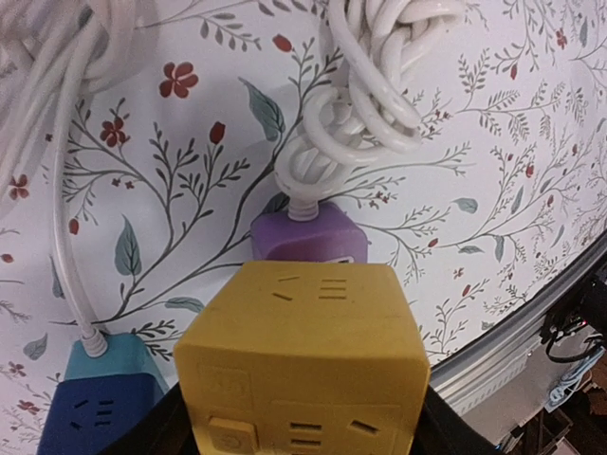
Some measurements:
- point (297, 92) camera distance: 13.9 centimetres.
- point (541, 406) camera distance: 56.5 centimetres.
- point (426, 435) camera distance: 6.5 centimetres.
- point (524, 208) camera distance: 22.1 centimetres.
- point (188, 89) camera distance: 12.4 centimetres.
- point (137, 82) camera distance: 11.6 centimetres.
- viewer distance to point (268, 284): 9.8 centimetres.
